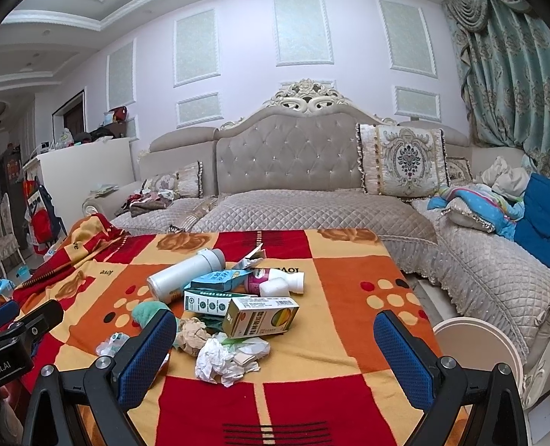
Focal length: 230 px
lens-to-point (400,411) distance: 0.175 meters
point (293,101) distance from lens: 1.719 meters
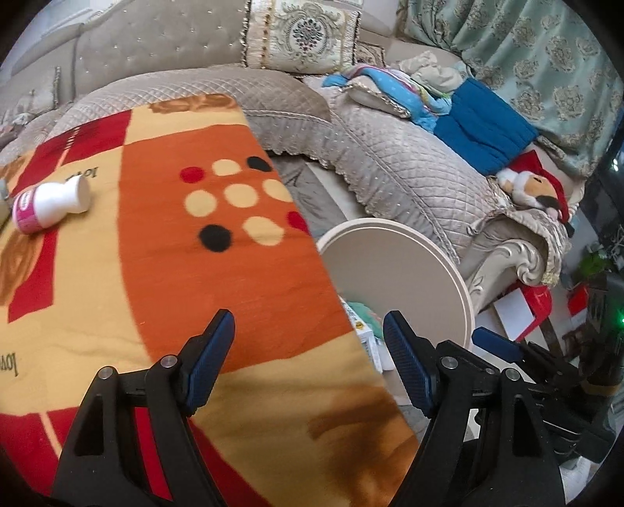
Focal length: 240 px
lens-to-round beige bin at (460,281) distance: 0.323 meters
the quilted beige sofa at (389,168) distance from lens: 0.762 meters
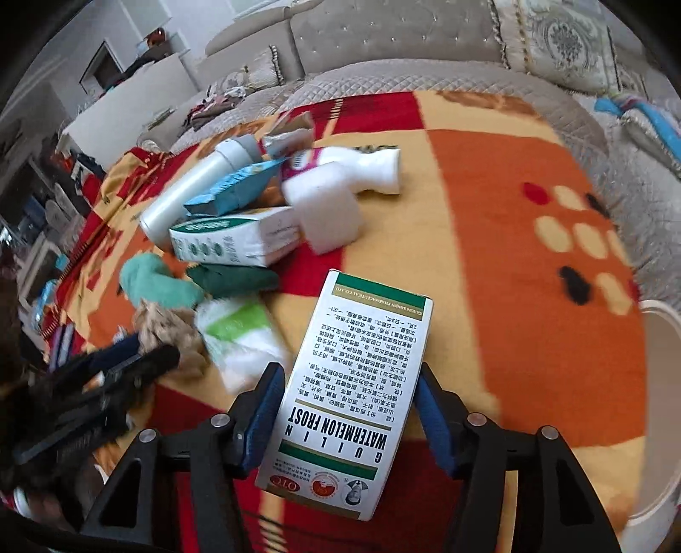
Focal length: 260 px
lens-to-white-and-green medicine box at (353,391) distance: 0.092 meters
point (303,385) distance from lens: 0.094 meters
